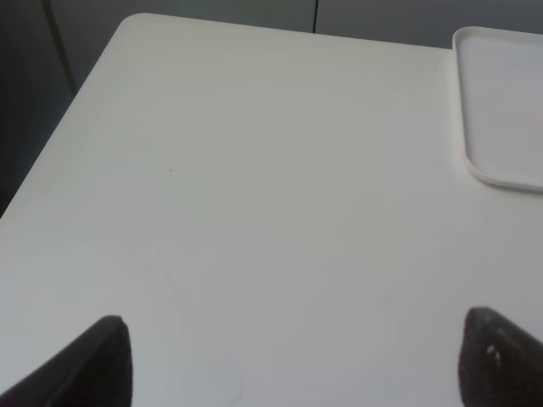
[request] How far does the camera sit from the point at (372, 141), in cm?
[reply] 47.5 cm
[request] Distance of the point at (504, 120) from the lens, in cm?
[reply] 50.0 cm
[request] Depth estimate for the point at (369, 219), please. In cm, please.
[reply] 41.6 cm
